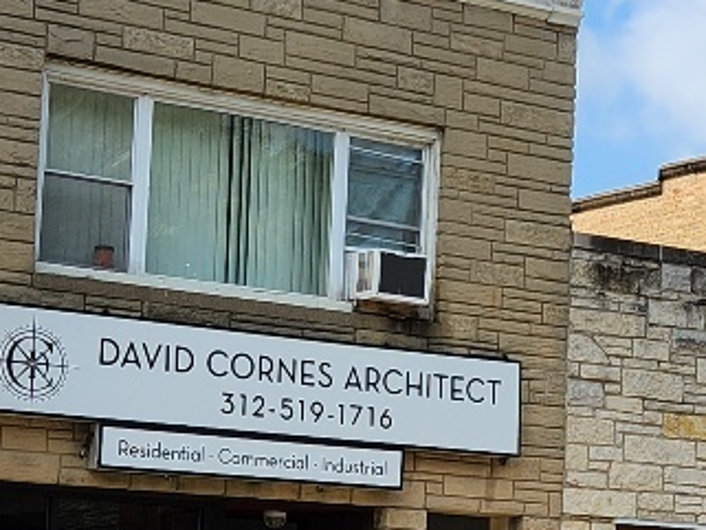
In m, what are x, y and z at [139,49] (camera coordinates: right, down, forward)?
(-1.48, -1.50, 15.86)

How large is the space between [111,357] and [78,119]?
5.88ft

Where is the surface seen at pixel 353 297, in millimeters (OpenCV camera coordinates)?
(1, 240, 16337)

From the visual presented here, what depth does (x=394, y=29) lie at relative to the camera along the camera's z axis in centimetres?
1691

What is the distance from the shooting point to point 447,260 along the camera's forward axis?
661 inches

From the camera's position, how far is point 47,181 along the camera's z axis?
51.2 feet

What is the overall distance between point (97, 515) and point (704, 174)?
610 inches

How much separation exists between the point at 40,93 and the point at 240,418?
2.60 m

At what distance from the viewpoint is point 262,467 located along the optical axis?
51.0ft

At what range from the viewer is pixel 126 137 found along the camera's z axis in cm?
1598

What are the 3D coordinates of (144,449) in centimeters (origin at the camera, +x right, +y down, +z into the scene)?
(-140, 124, 1515)

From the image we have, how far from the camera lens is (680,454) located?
17649 mm

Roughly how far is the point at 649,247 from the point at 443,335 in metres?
2.15

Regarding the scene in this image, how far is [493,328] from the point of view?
16887 millimetres

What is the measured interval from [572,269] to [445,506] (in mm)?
2191

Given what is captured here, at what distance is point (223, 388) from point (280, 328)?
2.33 feet

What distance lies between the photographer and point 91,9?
51.6 feet

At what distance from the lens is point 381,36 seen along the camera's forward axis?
55.3 ft
